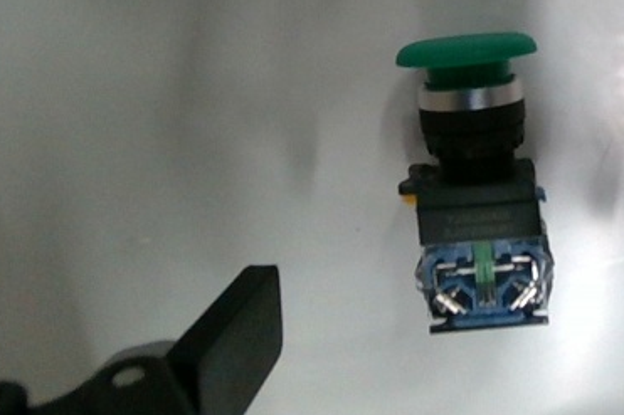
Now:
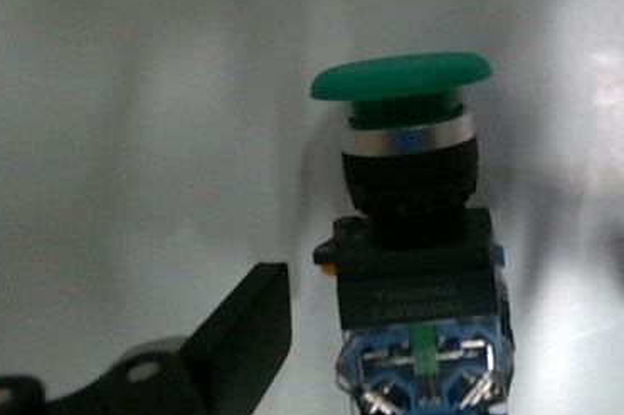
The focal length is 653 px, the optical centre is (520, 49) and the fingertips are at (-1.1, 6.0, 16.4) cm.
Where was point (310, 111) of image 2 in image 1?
[394, 75]
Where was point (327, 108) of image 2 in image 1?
[407, 72]
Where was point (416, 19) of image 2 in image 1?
[471, 5]
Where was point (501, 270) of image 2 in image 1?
[543, 204]
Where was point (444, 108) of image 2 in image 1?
[499, 75]
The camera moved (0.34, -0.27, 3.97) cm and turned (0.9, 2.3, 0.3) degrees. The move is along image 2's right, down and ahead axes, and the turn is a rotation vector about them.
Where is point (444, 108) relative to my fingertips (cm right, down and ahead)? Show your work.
In image 1: (499, 75)
Lens distortion: small
Without the rotation = (499, 75) rotated by (-0.9, -2.3, -0.3) degrees = (473, 86)
Disparity in x = 473 − 444 = 29 px
Pixels from centre = 473 − 520 = -47 px
Depth = (focal length × move right − pixels from centre × move ahead) / disparity = (653 × 0.34 − (-47) × 3.97) / 29 = (222.02 − (-186.59)) / 29 = 408.61 / 29 = 14.1 cm
Right of the camera = (x − centre x) × depth / focal length = (444 − 520) × 14.1 / 653 = -1.6 cm
Down from the camera = (y − centre y) × depth / focal length = (108 − 49) × 14.1 / 653 = 1.3 cm
From the fingertips = (right, down, depth) − fingertips = (-1.6, 1.3, 14.1) − (-1.1, 6.0, 16.4) = (-0.5, -4.7, -2.3) cm
Between the fingers? no
